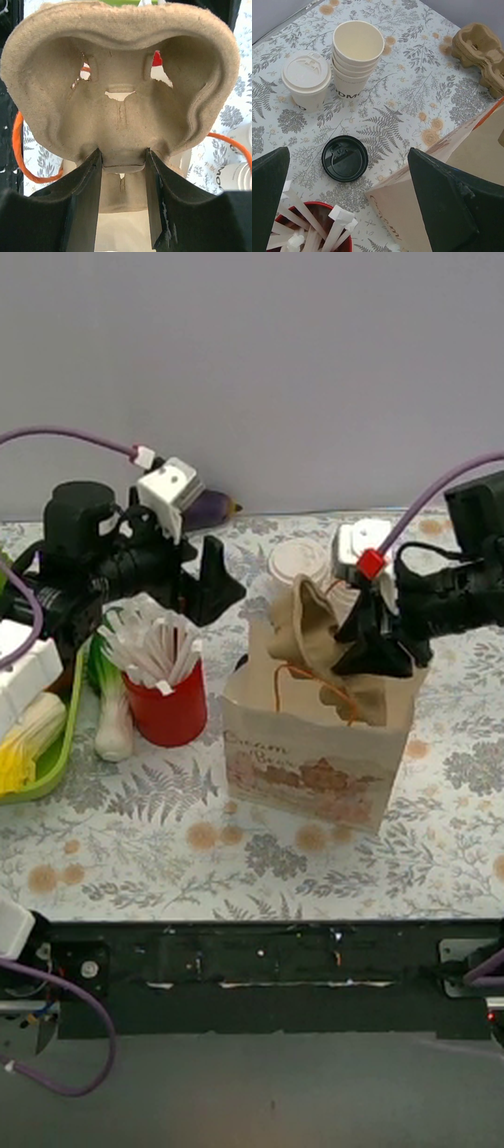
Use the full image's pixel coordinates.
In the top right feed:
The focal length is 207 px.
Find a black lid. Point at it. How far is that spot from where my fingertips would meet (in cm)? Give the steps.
Where the fingertips would meet: pixel (348, 152), depth ≈ 14.9 cm
Black lid: pixel (344, 158), depth ≈ 41.4 cm
Forward = object depth − fingertip depth = 41.4 − 14.9 = 26.5 cm
Right of the fingertips ≈ -1.2 cm
Down from the fingertips ≈ 4.3 cm
Distance = √(forward² + right² + down²) = √(26.5² + (-1.2)² + 4.3²) = 26.9 cm
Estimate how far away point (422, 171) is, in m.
0.122
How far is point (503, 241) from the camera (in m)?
0.062
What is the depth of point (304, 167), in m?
0.417
